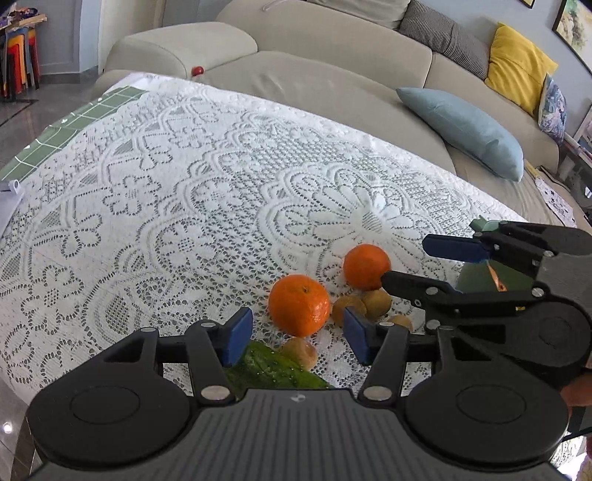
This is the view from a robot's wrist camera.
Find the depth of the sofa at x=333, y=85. 26.3in
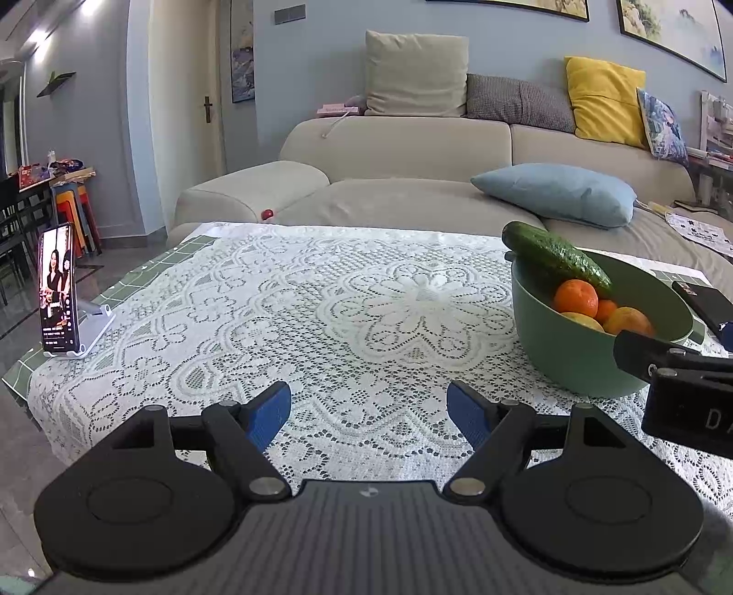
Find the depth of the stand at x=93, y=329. 13.9in
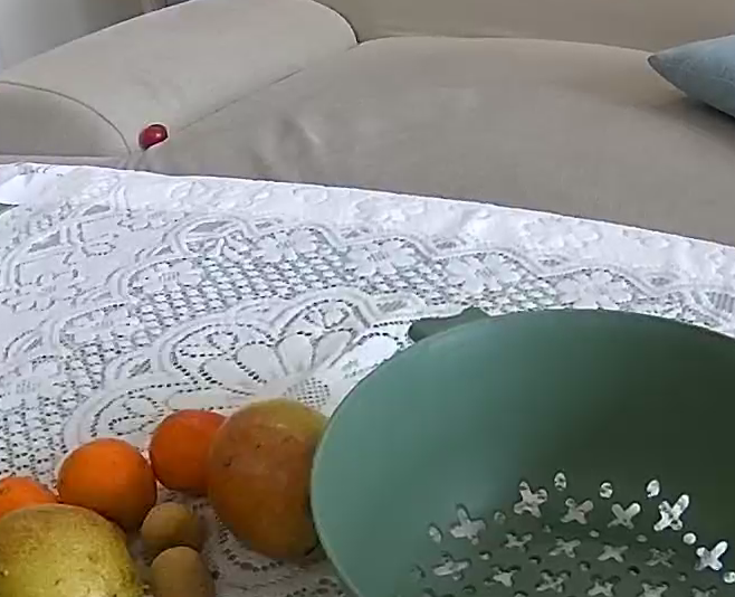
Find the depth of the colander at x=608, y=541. 13.0in
